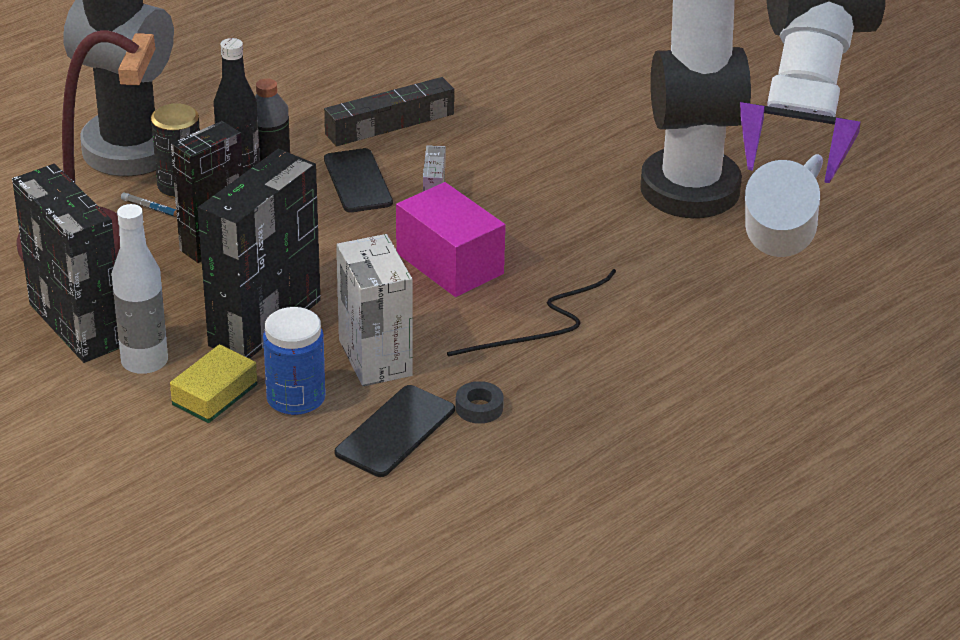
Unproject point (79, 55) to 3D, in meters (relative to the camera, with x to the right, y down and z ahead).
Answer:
(-0.513, -0.339, 2.715)

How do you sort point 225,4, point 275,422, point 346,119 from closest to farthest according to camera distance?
point 275,422, point 346,119, point 225,4

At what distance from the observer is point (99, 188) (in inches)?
119.05

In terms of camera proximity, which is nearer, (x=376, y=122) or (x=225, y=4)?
(x=376, y=122)

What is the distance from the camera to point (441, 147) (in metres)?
2.999

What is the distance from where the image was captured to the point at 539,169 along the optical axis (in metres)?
3.084

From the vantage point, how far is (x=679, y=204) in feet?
9.774

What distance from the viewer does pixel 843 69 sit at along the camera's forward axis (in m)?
3.323

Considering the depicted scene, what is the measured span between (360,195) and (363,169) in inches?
2.61

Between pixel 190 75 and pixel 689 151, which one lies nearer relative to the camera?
pixel 689 151

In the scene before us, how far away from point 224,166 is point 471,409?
1.651 ft

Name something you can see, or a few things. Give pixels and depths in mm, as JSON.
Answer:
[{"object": "phone", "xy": [358, 180], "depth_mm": 3038}, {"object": "pencil", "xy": [149, 204], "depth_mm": 2979}]

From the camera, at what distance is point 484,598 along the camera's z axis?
94.31 inches

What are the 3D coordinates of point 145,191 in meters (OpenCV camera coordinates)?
(-0.477, -0.183, 3.020)

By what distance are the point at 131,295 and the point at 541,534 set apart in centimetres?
59.4

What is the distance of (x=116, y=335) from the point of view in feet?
8.927

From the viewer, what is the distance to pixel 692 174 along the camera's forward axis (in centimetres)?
298.1

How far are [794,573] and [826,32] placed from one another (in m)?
0.636
